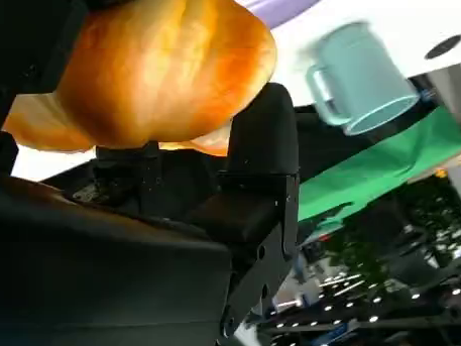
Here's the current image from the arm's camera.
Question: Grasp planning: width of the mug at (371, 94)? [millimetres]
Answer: 86mm

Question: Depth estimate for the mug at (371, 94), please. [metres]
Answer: 0.370m

